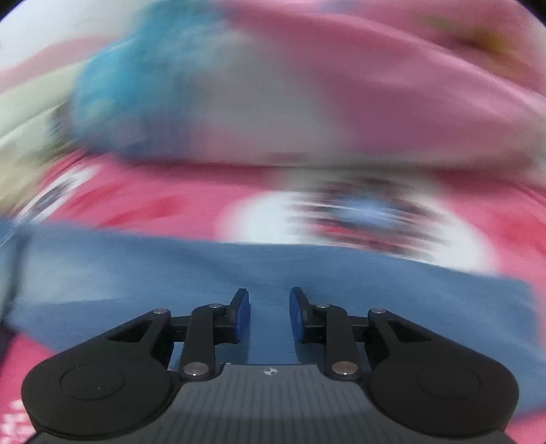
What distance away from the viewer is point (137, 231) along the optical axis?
0.26 m

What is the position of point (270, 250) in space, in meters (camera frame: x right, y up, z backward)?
(-0.001, -0.010, -0.185)

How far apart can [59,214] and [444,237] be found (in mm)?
548

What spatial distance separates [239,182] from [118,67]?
0.29 meters

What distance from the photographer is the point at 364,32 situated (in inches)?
6.10

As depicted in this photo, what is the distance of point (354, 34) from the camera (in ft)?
0.52

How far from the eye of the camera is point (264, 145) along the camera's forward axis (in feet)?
0.89

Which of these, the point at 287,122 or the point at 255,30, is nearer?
the point at 255,30

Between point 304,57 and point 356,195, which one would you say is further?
point 356,195

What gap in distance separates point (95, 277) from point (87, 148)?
1.741 ft

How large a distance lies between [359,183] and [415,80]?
0.427 ft

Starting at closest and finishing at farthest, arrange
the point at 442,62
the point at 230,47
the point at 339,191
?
the point at 442,62
the point at 230,47
the point at 339,191

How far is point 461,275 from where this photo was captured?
0.14m

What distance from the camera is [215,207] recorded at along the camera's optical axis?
27.0 centimetres

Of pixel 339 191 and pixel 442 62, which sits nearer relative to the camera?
pixel 442 62

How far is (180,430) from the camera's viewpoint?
0.117 ft

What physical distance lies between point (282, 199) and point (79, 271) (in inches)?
8.82

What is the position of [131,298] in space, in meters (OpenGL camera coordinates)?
(-0.108, -0.048, -0.170)

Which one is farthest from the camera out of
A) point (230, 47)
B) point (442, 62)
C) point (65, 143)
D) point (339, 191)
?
point (65, 143)

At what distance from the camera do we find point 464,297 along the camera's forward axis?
0.13 meters

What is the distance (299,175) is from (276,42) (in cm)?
15.4

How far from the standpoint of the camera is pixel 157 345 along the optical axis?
0.07 m

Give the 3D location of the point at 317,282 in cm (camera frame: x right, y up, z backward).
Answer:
(2.6, -2.7, -14.7)
